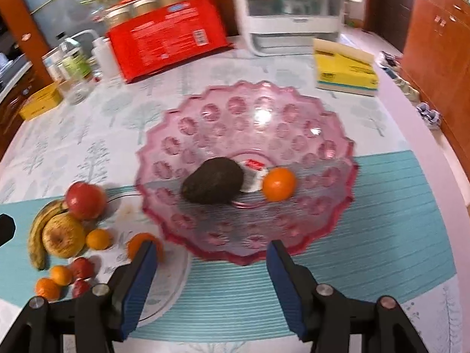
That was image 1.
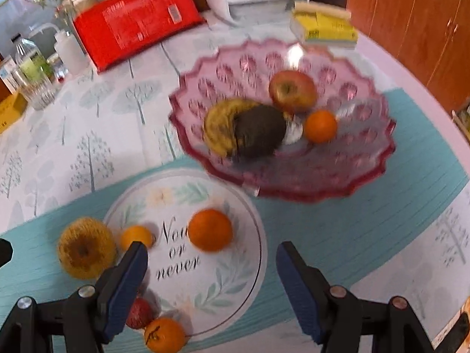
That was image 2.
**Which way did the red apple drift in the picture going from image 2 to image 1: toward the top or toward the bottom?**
Toward the bottom.

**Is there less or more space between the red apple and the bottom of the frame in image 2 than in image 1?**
More.

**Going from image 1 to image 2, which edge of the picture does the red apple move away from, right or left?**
Left.

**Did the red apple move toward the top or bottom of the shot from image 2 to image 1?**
Bottom.

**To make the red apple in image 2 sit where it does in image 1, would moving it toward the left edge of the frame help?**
Yes.

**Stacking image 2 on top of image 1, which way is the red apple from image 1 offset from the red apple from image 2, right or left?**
Left.

